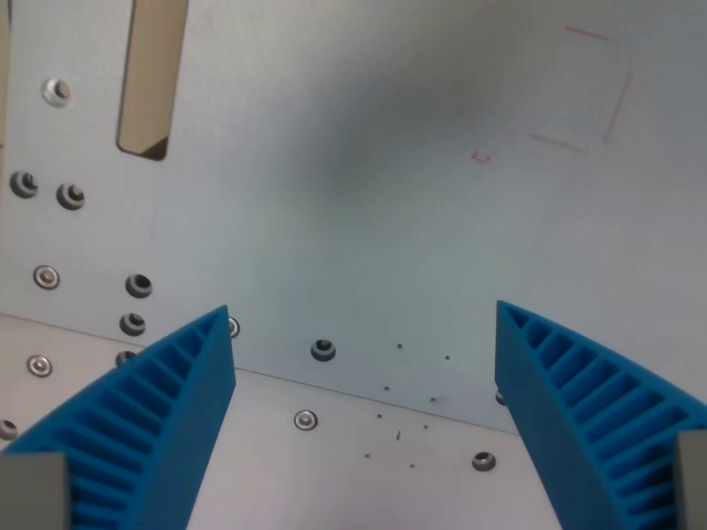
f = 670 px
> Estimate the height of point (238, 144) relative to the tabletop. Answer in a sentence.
Measured up from the tabletop, point (238, 144) is at 0 cm.
